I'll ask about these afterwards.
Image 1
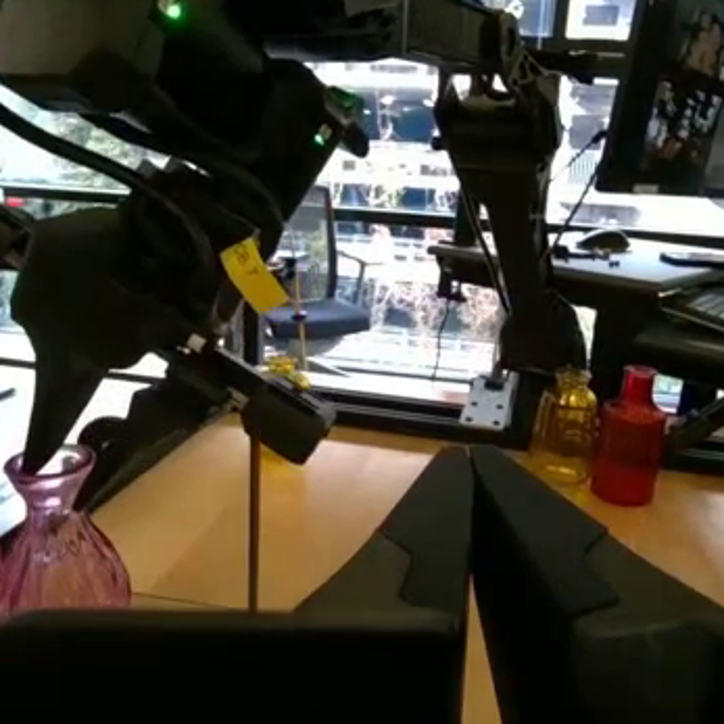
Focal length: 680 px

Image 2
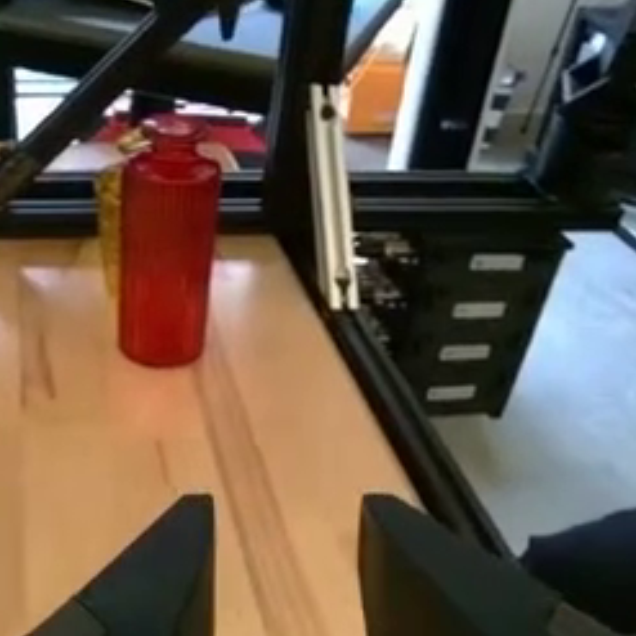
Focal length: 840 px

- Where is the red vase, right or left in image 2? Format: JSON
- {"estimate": "left"}
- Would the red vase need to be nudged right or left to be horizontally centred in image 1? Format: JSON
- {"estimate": "left"}
